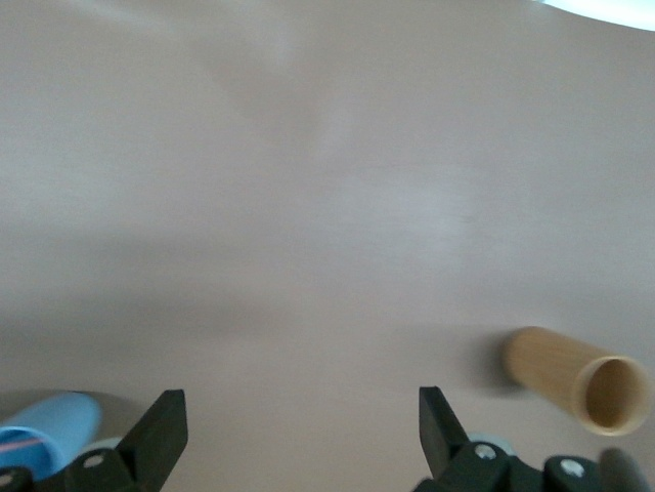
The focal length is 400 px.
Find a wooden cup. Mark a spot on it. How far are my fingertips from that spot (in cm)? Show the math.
Where the fingertips would meet: pixel (303, 392), depth ≈ 16.4 cm
Wooden cup: pixel (597, 384), depth ≈ 45.1 cm
Forward = object depth − fingertip depth = 45.1 − 16.4 = 28.7 cm
Right of the fingertips ≈ 31.8 cm
Down from the fingertips ≈ 9.8 cm
Straight-line distance = √(forward² + right² + down²) = √(28.7² + 31.8² + 9.8²) = 43.9 cm
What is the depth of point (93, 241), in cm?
44.5
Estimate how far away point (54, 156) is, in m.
0.43
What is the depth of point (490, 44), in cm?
48.5
